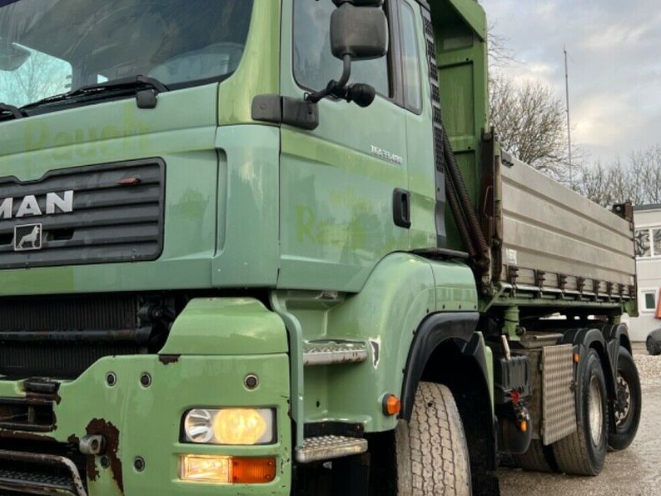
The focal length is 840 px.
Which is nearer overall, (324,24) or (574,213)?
(324,24)

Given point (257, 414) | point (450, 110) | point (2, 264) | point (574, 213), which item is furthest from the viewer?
point (574, 213)

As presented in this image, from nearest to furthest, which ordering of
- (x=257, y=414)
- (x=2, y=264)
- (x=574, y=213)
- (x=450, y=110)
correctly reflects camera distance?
(x=257, y=414) → (x=2, y=264) → (x=450, y=110) → (x=574, y=213)

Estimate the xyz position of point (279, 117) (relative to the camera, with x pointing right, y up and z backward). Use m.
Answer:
(-0.19, 0.47, -3.02)

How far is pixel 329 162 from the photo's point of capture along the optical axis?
3302mm

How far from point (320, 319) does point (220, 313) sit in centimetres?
52

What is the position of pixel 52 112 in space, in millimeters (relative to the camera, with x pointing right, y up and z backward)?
(-1130, 551, -3353)

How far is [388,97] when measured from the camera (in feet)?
12.7

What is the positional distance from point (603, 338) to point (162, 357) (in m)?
5.40

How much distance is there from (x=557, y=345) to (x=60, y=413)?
4.17 m

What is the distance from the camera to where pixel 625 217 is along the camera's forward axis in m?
9.54

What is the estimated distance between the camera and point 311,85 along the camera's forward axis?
3320mm

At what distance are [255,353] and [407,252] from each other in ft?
4.05

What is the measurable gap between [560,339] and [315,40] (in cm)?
402

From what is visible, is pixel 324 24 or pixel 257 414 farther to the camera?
pixel 324 24

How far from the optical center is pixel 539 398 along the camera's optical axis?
222 inches

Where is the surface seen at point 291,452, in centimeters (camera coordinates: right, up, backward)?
(-13, -70, -288)

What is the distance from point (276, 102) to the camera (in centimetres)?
303

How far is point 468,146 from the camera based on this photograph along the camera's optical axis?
525 cm

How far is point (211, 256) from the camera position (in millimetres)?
2943

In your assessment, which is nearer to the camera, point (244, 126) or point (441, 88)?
point (244, 126)

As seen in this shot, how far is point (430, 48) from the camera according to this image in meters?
4.55

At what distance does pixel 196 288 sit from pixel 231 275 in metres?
0.15
